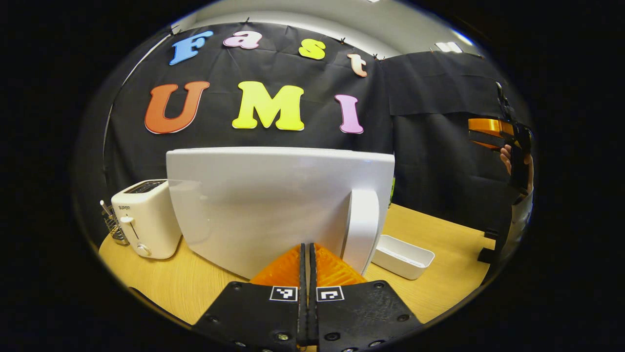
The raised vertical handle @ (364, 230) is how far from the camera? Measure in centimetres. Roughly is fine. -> About 11 cm
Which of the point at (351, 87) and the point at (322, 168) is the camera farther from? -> The point at (351, 87)
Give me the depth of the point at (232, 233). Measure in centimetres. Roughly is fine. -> About 15 cm
